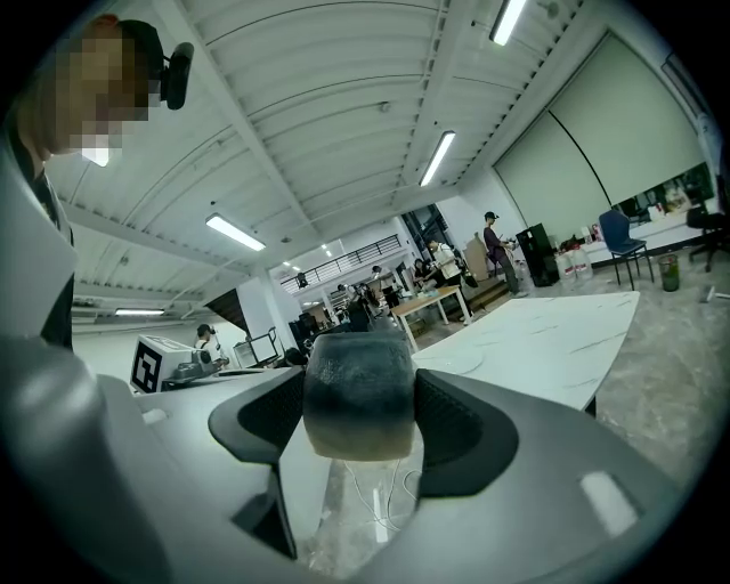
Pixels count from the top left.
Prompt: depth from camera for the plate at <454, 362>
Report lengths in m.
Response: roughly 0.599m

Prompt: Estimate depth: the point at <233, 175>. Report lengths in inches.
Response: roughly 57.4in

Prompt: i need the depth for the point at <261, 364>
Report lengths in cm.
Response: roughly 273.9cm

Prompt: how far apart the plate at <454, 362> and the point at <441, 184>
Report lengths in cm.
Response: roughly 356.9cm

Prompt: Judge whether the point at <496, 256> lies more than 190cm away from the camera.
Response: yes

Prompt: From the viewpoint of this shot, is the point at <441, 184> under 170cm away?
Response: no

